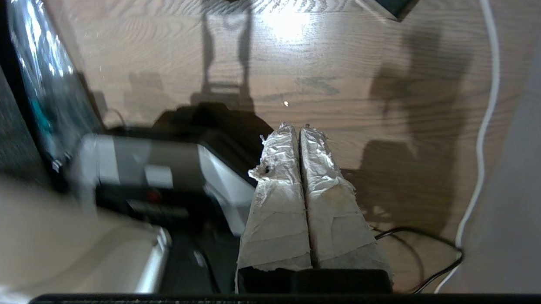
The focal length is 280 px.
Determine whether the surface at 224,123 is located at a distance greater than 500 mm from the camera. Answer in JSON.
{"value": true}
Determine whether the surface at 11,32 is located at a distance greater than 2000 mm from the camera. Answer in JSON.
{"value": false}
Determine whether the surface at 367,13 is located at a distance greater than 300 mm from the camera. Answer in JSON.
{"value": true}
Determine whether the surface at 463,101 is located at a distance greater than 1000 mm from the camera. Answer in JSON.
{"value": false}
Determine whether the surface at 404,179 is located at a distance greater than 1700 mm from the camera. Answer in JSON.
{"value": false}
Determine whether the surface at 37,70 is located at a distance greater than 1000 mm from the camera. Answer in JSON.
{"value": false}
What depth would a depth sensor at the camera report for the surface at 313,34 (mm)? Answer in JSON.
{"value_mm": 600}
